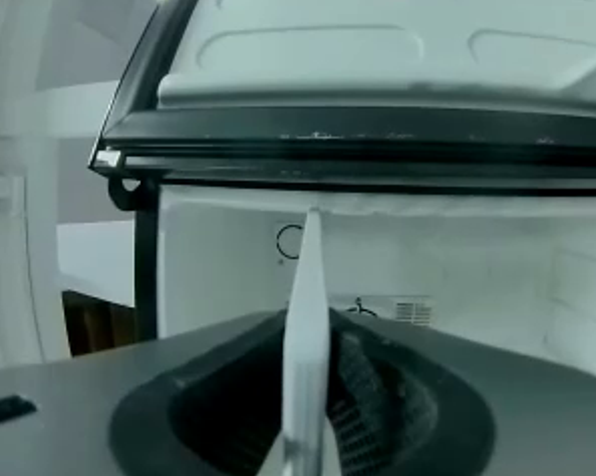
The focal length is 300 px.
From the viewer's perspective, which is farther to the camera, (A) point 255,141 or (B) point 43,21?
(B) point 43,21

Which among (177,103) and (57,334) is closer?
(177,103)

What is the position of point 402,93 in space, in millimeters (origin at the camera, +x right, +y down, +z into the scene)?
(70, -94, 179)

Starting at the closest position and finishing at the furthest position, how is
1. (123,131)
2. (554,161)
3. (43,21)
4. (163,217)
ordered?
(554,161) → (123,131) → (163,217) → (43,21)

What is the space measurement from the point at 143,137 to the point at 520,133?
0.260 m

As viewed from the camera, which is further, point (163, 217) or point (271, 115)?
point (163, 217)

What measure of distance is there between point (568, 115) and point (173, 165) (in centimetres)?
28.7

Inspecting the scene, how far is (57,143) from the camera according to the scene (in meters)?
1.451

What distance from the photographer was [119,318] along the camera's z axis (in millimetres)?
2149

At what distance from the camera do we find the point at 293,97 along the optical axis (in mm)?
193

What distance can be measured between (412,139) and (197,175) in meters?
0.157

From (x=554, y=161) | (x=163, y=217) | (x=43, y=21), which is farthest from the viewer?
(x=43, y=21)

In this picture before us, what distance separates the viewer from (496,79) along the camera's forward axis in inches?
6.39

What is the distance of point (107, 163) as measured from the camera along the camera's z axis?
0.214 metres

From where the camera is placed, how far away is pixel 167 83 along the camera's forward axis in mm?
207

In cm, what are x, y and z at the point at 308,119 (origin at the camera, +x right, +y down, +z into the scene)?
(0.6, -7.5, 18.3)

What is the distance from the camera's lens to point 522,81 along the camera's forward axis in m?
0.158

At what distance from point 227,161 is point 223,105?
0.143 feet

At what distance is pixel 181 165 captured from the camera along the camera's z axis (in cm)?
21.1

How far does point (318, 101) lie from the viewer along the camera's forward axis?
7.57 inches

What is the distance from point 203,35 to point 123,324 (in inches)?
96.98

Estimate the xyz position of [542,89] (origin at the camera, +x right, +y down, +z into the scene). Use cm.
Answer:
(16.9, -9.3, 15.5)

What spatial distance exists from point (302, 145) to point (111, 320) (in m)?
2.483
